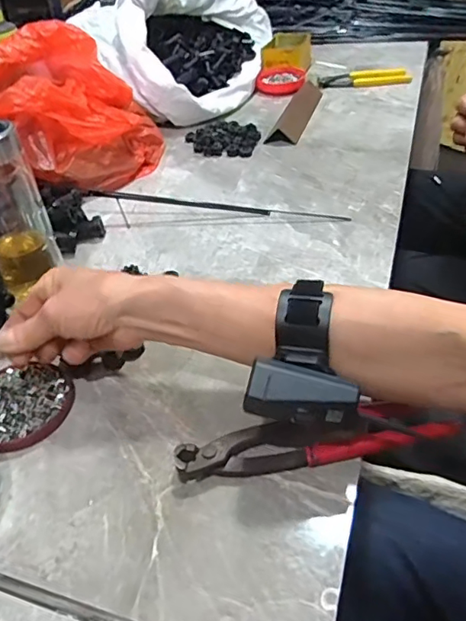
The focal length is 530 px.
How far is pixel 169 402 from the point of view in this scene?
426 mm

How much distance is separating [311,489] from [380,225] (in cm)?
33.7

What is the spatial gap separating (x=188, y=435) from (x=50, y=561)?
121mm

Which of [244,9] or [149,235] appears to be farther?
[244,9]

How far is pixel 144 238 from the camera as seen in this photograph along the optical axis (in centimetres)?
60.7

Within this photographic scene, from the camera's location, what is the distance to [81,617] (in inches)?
12.30

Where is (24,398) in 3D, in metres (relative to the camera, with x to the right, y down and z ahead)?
(-0.168, 0.070, 0.429)

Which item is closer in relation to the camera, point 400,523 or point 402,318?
point 402,318

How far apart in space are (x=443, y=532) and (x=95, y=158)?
57.3cm

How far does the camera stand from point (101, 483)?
1.231 feet

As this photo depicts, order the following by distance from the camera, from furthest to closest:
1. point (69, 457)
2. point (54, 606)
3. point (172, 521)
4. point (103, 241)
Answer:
1. point (103, 241)
2. point (69, 457)
3. point (172, 521)
4. point (54, 606)

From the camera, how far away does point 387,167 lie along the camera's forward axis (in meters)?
0.686

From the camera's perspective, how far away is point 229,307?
14.40 inches

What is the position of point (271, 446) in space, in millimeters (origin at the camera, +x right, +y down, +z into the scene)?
(28, 98, 386)

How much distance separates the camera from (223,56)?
0.917 meters

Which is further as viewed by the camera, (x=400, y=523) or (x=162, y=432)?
(x=400, y=523)

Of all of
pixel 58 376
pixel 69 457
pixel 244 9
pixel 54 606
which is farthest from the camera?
pixel 244 9

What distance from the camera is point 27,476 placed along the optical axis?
1.267 feet

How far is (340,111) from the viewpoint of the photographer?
2.792ft

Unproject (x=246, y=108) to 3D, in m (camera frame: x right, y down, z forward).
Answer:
(0.024, -0.351, 0.892)

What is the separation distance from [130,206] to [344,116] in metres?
0.399

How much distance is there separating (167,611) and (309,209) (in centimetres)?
45.0

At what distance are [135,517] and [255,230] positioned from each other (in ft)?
1.143
